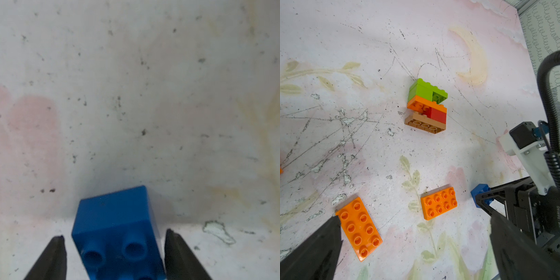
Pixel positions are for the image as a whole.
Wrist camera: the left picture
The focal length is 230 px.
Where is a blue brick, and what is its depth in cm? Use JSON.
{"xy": [117, 228], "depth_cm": 8.6}
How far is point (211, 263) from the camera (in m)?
0.116
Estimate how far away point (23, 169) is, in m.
0.104
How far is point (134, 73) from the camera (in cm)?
8.8
